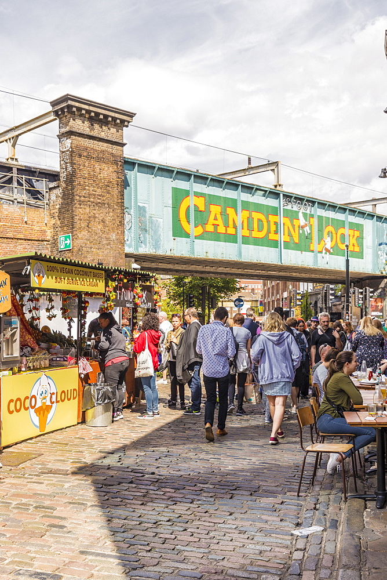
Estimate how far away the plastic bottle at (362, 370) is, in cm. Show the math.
Endpoints: (365, 360), (361, 379)
True size ~ 29.7 cm
Size in the image = sqrt((365 - 361)**2 + (379 - 360)**2) = 19 px
Focal length ~ 590 px
Distance = focal length * true size / size in the image = 590 * 29.7 / 19 = 922.3 cm
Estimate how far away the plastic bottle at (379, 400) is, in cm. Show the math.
Endpoints: (378, 384), (378, 416)
True size ~ 33.7 cm
Size in the image = 416 - 384 = 32 px
Distance = focal length * true size / size in the image = 590 * 33.7 / 32 = 621.3 cm
